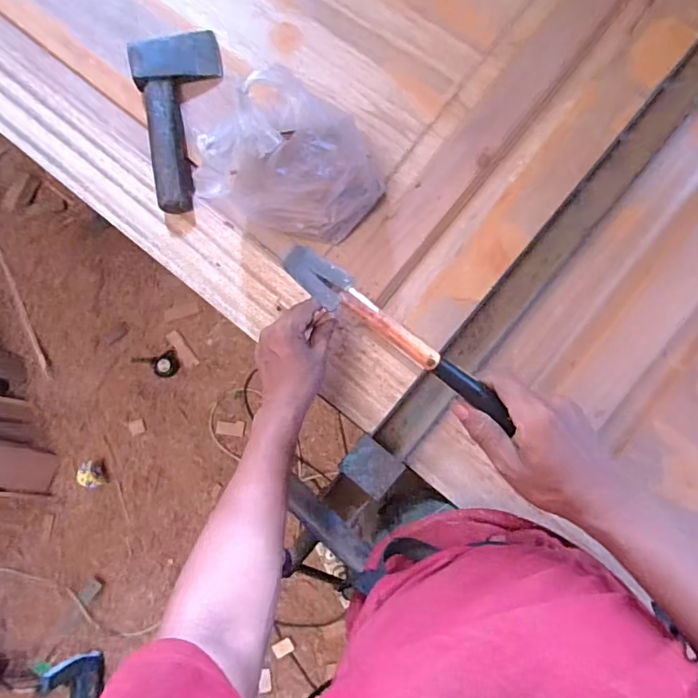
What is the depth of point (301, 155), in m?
0.501
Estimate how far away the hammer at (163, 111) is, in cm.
66.8
